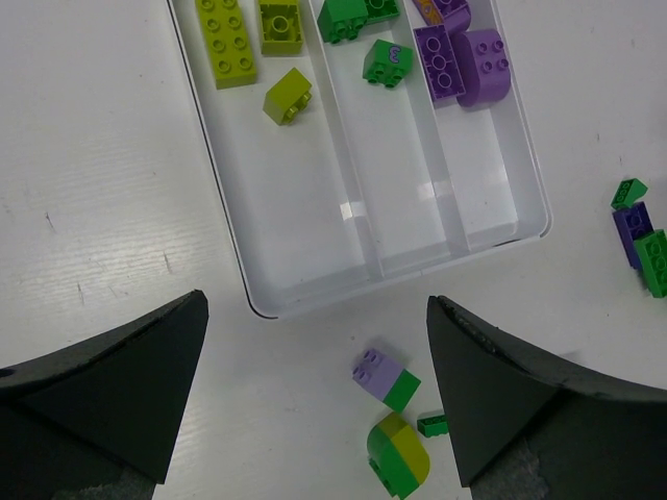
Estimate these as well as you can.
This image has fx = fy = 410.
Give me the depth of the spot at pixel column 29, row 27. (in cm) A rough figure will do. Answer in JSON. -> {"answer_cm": 30}
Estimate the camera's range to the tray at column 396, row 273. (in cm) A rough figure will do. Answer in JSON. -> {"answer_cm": 34}
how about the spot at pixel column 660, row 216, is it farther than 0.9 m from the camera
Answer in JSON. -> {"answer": false}
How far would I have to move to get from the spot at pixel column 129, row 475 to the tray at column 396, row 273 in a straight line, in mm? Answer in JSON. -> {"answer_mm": 270}
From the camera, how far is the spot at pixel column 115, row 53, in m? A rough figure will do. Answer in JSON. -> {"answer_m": 0.31}
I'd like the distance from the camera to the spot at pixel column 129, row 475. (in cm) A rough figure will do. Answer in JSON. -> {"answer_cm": 9}
